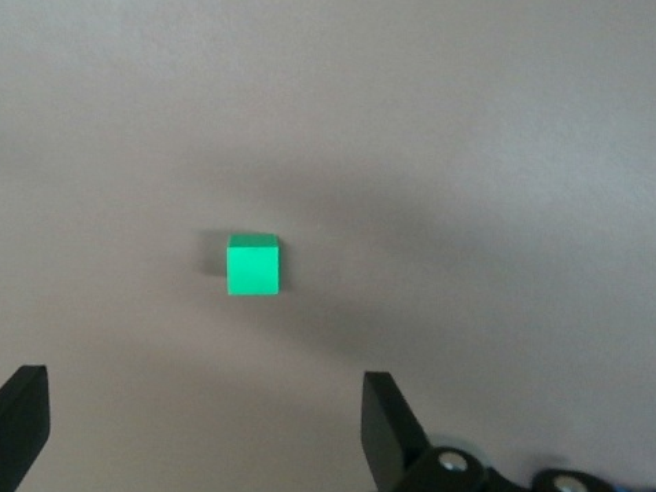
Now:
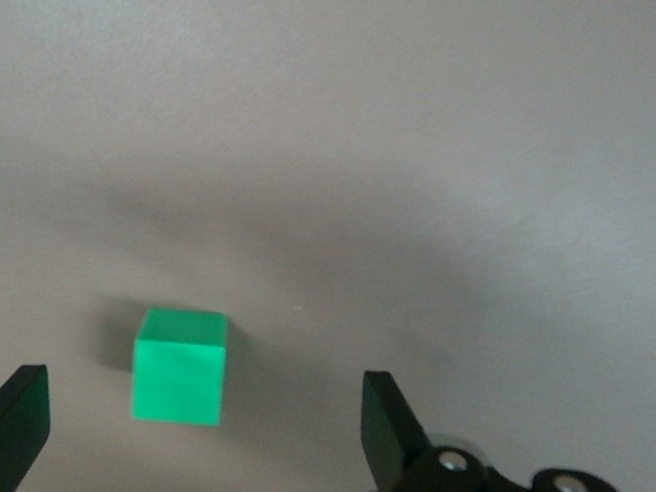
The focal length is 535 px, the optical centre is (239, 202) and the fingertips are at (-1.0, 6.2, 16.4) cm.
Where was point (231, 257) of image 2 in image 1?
[276, 204]
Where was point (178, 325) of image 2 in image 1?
[248, 241]
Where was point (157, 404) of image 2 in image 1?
[244, 284]
